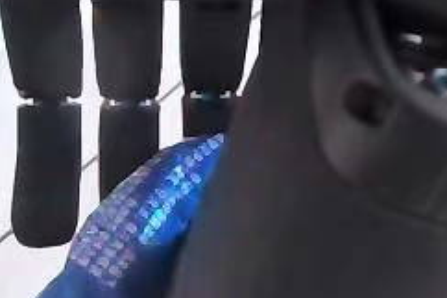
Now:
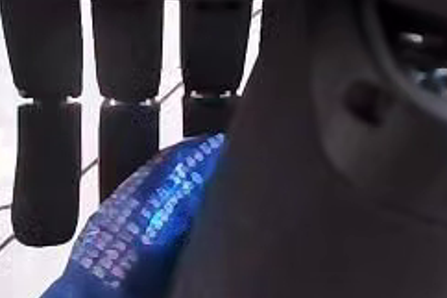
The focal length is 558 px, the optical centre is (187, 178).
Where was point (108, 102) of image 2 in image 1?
on the gripper
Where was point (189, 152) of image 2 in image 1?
on the gripper
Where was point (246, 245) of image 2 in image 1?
on the gripper
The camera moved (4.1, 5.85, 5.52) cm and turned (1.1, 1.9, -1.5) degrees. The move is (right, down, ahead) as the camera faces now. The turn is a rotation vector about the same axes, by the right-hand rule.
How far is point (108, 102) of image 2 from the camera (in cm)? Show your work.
Match in image 1: it moves with the camera, so can't triangulate
Estimated depth ≈ 5.8 cm
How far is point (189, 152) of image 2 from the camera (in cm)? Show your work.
Match in image 1: it moves with the camera, so can't triangulate
Estimated depth ≈ 11.3 cm
